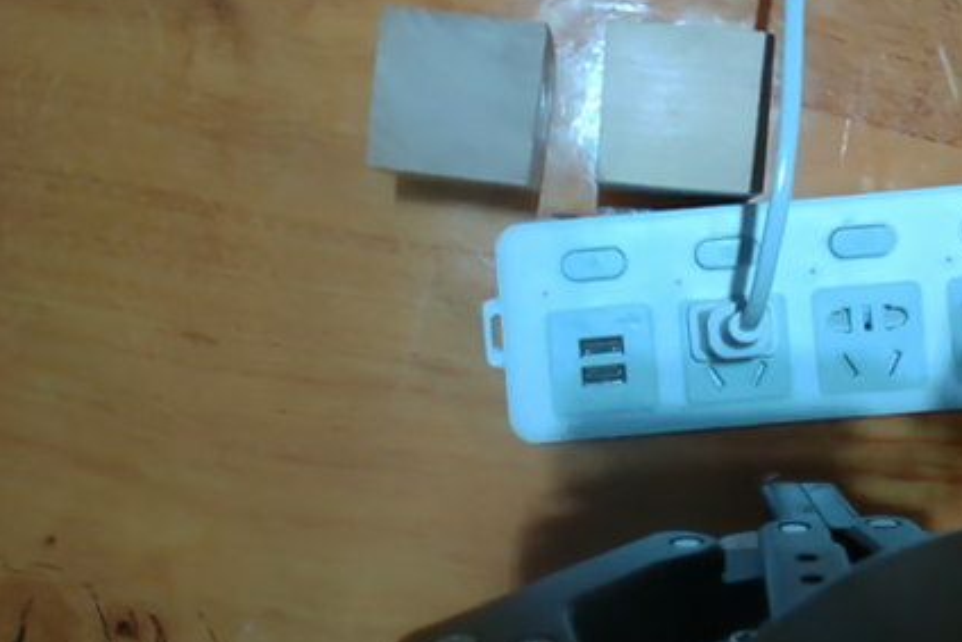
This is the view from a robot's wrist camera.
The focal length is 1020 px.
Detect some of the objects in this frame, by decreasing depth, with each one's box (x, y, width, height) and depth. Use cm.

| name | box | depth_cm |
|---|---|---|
| white plug | [690, 302, 86, 59] | 30.6 |
| wooden block | [599, 23, 175, 174] | 30.2 |
| wooden block | [368, 9, 186, 182] | 29.9 |

